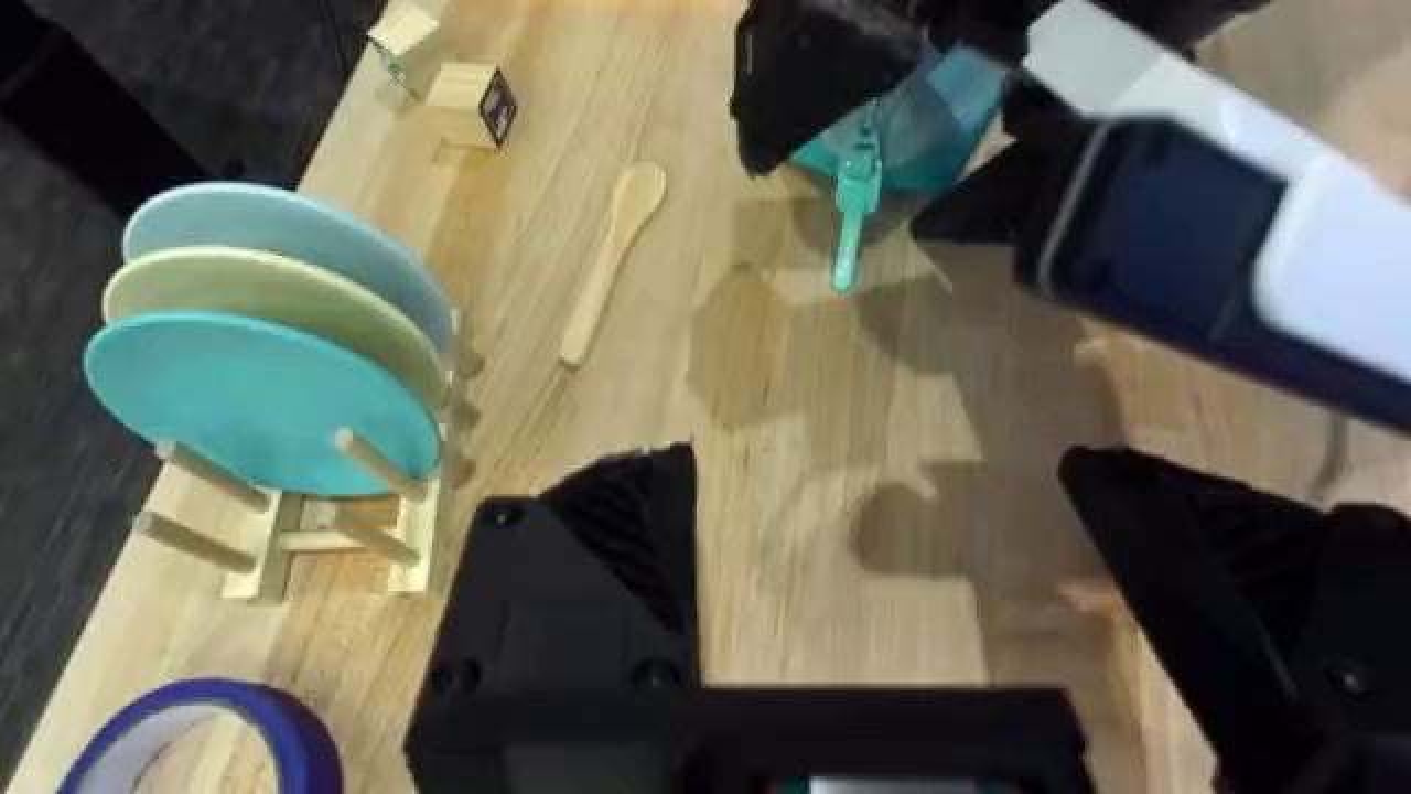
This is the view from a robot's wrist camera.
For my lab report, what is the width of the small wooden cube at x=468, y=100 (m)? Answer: Looks like 0.04 m.
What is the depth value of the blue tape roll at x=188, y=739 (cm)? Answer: Maybe 31 cm.
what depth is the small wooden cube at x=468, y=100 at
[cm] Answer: It's about 39 cm away.
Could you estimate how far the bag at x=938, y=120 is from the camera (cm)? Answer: Depth: 33 cm.
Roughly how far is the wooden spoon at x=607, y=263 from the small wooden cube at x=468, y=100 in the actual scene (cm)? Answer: Best guess: 11 cm.
